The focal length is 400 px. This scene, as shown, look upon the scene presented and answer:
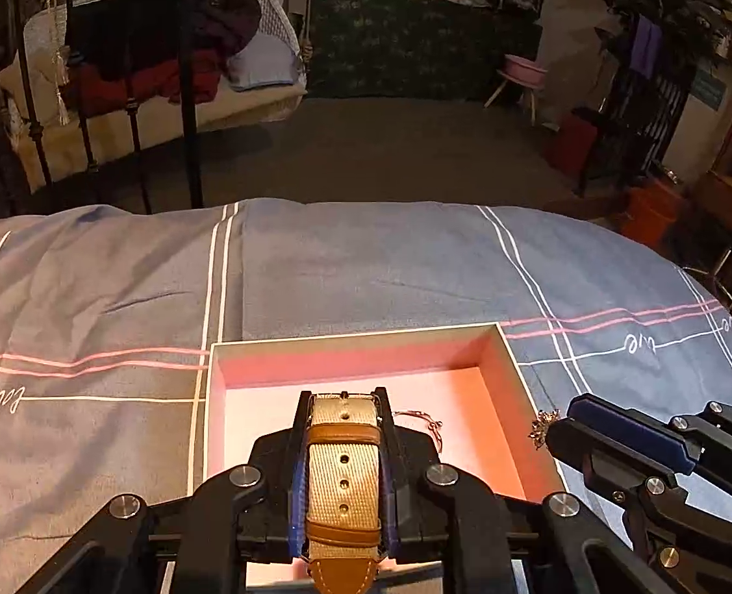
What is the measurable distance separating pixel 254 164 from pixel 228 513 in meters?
1.65

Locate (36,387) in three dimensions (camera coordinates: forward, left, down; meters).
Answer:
(0.235, 0.265, 0.074)

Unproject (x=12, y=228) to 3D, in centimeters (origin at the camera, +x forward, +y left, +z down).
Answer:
(33.9, 43.2, -8.5)

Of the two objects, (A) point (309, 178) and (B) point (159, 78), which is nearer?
(B) point (159, 78)

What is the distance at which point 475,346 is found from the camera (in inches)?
11.38

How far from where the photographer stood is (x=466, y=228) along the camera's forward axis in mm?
448

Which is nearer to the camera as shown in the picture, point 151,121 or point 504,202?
point 151,121

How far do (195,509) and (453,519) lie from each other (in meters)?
0.05

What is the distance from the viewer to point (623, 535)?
8.16 inches

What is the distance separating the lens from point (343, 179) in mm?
1539

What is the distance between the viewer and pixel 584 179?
1728mm

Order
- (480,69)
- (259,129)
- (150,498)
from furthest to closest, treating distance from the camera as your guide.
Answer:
1. (480,69)
2. (259,129)
3. (150,498)

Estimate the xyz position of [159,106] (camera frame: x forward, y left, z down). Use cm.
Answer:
(106.9, 66.6, -62.6)

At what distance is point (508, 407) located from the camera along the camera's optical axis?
0.26m

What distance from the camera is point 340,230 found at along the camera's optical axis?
0.42 meters

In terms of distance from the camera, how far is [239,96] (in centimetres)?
117.9

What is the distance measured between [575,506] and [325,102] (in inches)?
96.32

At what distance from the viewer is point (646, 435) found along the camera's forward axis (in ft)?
0.37

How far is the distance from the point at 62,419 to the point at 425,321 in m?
0.31

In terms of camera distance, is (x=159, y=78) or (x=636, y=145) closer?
(x=159, y=78)

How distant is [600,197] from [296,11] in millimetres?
1992

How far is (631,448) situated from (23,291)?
483 mm

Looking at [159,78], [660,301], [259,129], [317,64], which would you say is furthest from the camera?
[317,64]
